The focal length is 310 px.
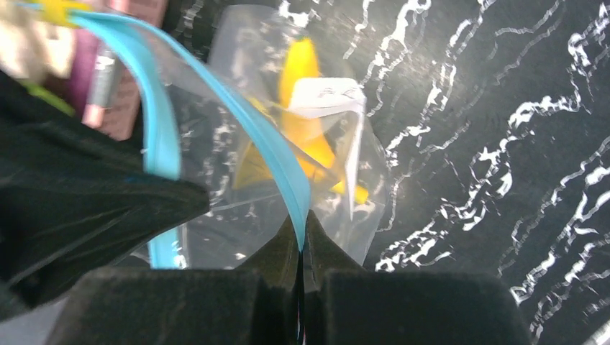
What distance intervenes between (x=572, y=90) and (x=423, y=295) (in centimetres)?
37.7

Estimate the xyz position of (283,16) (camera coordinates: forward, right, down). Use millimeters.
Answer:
(302, -22, -155)

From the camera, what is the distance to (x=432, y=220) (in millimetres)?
356

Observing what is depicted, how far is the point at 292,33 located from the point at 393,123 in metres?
0.137

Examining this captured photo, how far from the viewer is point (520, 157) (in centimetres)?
32.4

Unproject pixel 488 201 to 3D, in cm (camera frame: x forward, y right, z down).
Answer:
(34.3, 20.3, 2.9)

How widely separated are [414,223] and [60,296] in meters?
0.326

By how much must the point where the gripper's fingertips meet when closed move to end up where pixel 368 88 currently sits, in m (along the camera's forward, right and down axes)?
(0.167, 0.066, -0.108)

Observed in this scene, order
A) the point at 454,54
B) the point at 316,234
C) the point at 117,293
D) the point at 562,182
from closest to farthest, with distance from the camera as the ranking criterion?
the point at 117,293, the point at 316,234, the point at 454,54, the point at 562,182

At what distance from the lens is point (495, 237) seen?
1.167 feet

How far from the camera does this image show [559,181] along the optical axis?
32.9cm

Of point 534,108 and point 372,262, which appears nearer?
point 534,108

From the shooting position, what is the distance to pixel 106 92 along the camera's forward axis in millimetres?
256

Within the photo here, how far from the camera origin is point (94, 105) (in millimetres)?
259

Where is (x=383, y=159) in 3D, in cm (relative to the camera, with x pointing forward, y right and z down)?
(33.8, 8.4, -1.7)

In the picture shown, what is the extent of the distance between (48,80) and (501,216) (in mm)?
475

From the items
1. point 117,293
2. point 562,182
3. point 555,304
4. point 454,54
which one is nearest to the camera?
point 117,293

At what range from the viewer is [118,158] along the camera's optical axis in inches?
4.65

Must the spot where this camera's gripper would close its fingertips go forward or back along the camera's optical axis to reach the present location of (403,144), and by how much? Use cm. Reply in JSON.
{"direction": "forward", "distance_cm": 18.2}

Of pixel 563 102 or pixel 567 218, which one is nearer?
pixel 563 102

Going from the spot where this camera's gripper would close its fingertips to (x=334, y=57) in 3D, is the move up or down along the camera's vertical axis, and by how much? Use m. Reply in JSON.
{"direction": "up", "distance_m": 0.136}

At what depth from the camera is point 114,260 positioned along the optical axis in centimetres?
13.4

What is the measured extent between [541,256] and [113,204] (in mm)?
431

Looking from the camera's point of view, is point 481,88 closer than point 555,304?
Yes

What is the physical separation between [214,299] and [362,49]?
31.2cm

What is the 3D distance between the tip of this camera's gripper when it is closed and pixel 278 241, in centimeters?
4.7

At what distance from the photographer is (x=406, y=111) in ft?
1.050
